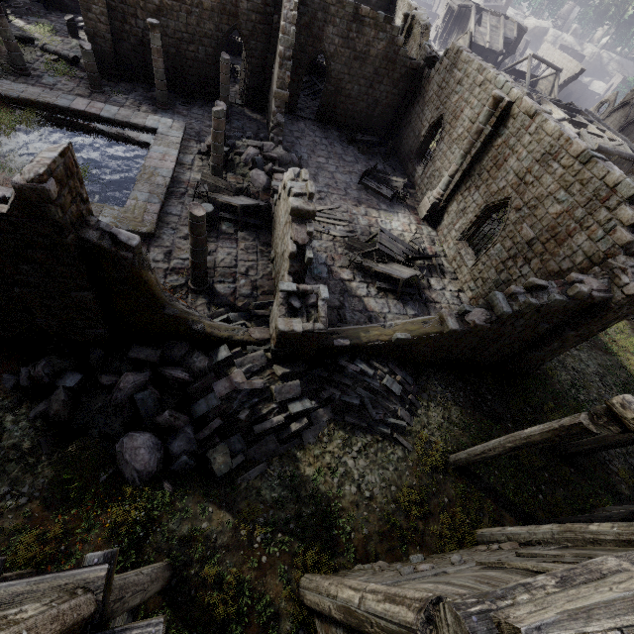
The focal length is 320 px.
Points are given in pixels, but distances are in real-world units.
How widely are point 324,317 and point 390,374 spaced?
3.69 metres

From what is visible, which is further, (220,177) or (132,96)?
(132,96)

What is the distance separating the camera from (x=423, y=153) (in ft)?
68.8

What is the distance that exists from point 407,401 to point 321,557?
5.35m

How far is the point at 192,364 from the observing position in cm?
883

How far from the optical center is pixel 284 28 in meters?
15.4

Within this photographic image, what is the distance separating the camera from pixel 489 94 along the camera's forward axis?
1505 centimetres

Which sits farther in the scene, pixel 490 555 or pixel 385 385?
pixel 385 385

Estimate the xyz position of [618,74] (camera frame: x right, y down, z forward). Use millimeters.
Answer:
(75411, -60552, 79250)

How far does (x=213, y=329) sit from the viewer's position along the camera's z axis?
9227mm

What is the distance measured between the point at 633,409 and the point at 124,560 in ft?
33.1

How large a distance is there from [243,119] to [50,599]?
932 inches

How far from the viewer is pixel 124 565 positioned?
638 cm

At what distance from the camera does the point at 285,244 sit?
10.4m

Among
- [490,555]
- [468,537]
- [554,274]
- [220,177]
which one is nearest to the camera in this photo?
[490,555]

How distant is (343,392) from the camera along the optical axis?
10.1 m

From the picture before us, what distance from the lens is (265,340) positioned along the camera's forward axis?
32.2 ft

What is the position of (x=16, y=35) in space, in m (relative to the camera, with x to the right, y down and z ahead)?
(-17.90, -16.78, 18.88)

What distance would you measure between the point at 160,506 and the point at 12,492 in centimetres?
301

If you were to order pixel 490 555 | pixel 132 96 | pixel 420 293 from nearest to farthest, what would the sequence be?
pixel 490 555, pixel 420 293, pixel 132 96

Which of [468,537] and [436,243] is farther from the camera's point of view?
[436,243]

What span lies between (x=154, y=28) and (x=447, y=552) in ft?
81.6

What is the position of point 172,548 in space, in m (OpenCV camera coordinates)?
(-3.08, 4.94, 6.77)
